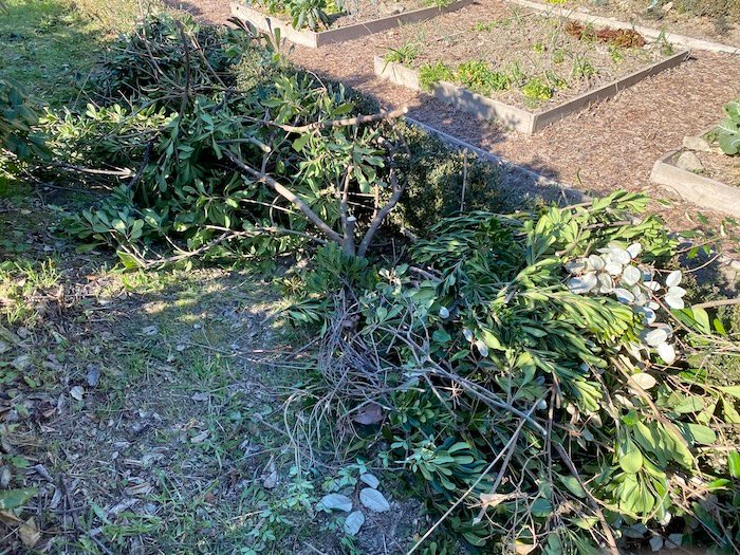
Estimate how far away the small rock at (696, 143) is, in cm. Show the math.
Endpoints: (682, 144), (710, 146)
True size: about 28.6 cm
Apparent size = sqrt((710 - 682)^2 + (146 - 144)^2) = 28 px
Focal length: about 550 px
Depth = focal length * true size / apparent size = 550 * 28.6 / 28 = 561.8 cm
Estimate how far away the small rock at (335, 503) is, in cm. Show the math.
Endpoints: (317, 504), (352, 504)
True size: about 16.9 cm
Apparent size = 352 - 317 = 35 px
Depth = focal length * true size / apparent size = 550 * 16.9 / 35 = 265.6 cm
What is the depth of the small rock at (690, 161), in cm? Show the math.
Endpoints: (676, 164), (702, 164)
True size: about 25.0 cm
Apparent size = 702 - 676 = 26 px
Depth = focal length * true size / apparent size = 550 * 25.0 / 26 = 528.8 cm
